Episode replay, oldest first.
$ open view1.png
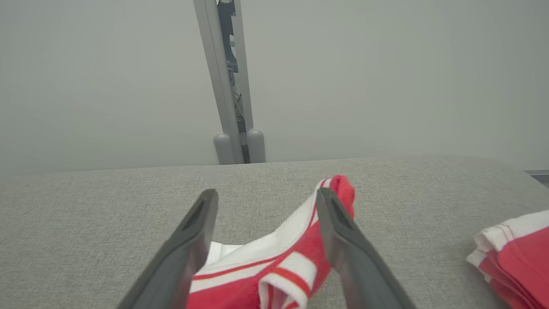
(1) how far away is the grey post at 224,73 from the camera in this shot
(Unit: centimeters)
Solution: ~49.3 cm.
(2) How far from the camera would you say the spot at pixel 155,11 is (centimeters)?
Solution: ~40.6 cm.
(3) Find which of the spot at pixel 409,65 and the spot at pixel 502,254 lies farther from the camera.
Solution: The spot at pixel 409,65.
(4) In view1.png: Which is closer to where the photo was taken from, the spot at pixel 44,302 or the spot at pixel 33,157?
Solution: The spot at pixel 44,302.
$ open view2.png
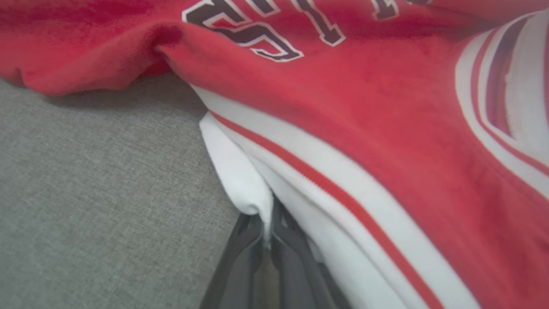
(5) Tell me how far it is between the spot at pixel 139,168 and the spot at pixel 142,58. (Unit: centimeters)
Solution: ~4.4 cm.
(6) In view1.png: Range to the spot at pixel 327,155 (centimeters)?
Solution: ~64.5 cm.
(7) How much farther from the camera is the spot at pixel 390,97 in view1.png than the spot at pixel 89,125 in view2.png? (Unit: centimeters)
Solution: 42.3 cm.
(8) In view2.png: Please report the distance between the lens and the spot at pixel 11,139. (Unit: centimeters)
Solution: ~10.8 cm.
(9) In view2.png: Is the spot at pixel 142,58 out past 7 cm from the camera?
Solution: Yes.
